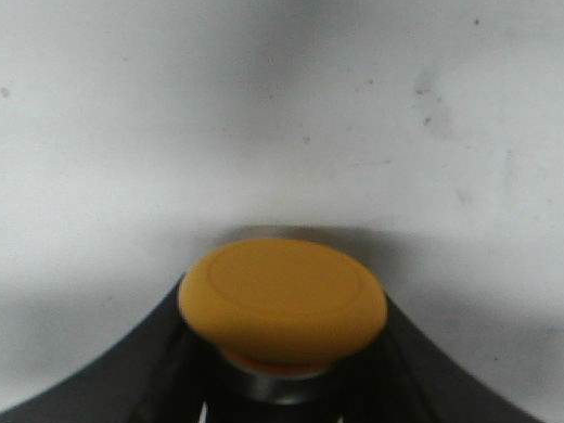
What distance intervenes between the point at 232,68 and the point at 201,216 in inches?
1.30

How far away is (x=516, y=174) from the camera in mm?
120

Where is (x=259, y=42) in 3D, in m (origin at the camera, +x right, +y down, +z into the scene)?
(-0.005, -0.035, 0.110)

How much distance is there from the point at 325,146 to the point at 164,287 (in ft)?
0.160

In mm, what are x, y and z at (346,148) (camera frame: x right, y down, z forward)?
(14, -14, 117)

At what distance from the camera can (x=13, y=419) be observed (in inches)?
2.55

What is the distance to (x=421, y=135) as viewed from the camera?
11.7cm

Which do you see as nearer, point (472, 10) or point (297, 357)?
point (297, 357)

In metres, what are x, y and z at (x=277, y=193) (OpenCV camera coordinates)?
(-0.001, -0.004, 0.119)

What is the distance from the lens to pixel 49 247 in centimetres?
11.9

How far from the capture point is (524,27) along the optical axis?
4.41 inches

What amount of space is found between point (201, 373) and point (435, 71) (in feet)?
0.255

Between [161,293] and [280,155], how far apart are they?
42 millimetres

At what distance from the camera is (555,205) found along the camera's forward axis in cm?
12.2

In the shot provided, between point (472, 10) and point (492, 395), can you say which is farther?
point (472, 10)

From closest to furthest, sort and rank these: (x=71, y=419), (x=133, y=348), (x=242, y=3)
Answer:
(x=71, y=419)
(x=133, y=348)
(x=242, y=3)

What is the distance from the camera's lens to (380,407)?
88mm

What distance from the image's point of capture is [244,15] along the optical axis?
0.109m

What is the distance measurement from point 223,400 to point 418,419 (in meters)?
0.036

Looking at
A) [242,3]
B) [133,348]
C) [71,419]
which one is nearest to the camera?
[71,419]

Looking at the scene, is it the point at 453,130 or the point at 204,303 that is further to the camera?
the point at 453,130

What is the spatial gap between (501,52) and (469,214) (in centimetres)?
3.6

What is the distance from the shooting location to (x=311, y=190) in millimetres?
119
